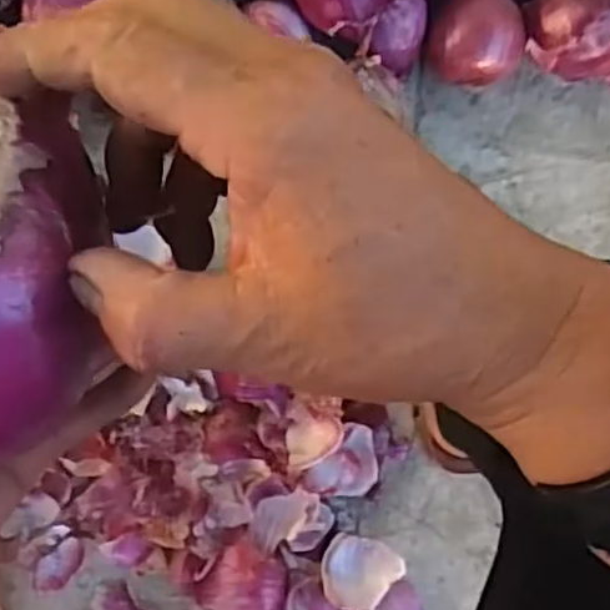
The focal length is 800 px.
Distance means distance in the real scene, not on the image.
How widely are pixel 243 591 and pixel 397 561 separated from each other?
0.139m

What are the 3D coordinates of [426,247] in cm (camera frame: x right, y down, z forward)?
(2.6, -1.2, 18.2)

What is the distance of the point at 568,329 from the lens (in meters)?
0.194

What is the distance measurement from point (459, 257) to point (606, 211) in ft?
2.073

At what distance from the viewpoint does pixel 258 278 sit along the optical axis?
0.183 m

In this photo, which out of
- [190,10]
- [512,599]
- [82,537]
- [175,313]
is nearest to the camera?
[175,313]

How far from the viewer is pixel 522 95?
0.759 meters

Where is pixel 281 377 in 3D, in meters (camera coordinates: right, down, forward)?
(-0.006, 0.017, 0.190)

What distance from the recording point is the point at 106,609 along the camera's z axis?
69.2 cm

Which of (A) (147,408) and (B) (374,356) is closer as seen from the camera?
(B) (374,356)

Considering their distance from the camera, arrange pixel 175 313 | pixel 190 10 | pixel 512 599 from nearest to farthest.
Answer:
pixel 175 313 → pixel 190 10 → pixel 512 599

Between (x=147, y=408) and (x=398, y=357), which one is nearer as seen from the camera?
(x=398, y=357)

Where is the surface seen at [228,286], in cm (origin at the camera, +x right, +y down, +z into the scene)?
(-1.8, -0.4, 18.2)

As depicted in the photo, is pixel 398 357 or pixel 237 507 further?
pixel 237 507

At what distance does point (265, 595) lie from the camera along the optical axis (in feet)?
2.245

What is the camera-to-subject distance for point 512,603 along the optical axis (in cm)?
38.2

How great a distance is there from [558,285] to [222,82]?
0.091 meters

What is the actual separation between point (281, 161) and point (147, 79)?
1.39 inches

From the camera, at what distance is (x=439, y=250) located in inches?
7.21

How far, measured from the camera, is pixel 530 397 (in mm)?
196

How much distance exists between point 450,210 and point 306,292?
1.54 inches

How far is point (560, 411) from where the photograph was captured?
0.195 m

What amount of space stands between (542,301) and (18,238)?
0.401 ft
